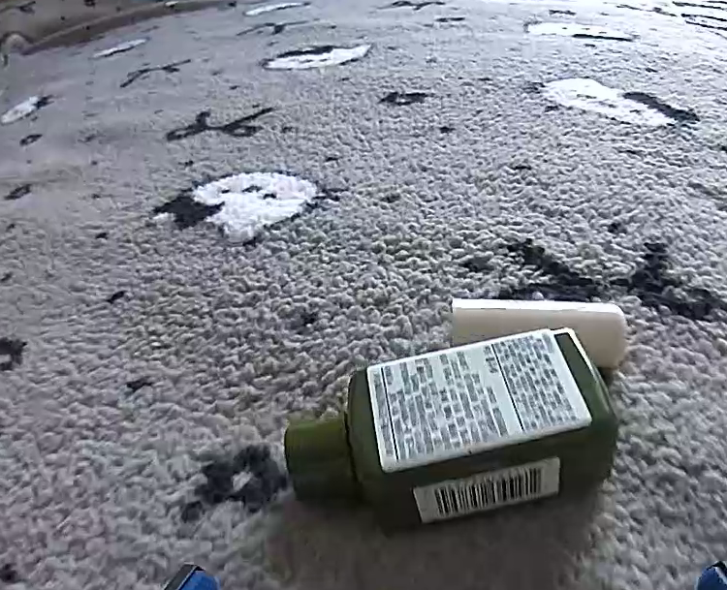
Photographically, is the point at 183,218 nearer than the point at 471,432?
No

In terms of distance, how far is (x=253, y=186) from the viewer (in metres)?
0.308

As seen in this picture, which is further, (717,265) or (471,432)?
(717,265)

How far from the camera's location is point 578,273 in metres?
0.211

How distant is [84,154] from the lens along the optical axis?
416 mm

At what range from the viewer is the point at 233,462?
0.548 ft

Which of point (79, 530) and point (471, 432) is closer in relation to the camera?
point (471, 432)

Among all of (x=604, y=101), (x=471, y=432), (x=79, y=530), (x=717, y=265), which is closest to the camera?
(x=471, y=432)

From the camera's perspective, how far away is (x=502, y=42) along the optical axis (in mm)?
458

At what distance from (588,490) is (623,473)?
0.47 inches

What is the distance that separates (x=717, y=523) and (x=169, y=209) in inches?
11.15

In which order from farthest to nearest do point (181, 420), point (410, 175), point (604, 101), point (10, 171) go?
point (10, 171)
point (604, 101)
point (410, 175)
point (181, 420)

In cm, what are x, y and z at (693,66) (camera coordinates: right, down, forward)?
(24.6, -19.3, 39.6)

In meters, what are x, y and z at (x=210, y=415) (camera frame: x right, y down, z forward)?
(-0.049, 0.036, 0.183)

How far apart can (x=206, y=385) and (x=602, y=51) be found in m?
0.401

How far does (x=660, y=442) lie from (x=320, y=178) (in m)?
0.209

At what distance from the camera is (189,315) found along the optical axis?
228 millimetres

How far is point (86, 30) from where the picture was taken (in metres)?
0.886

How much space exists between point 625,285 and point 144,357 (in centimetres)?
17.8

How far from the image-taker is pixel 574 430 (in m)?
0.128

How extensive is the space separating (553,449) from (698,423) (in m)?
0.057

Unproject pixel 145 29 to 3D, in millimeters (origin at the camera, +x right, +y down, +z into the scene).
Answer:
(-332, -406, 794)

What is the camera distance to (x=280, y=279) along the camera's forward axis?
0.232m
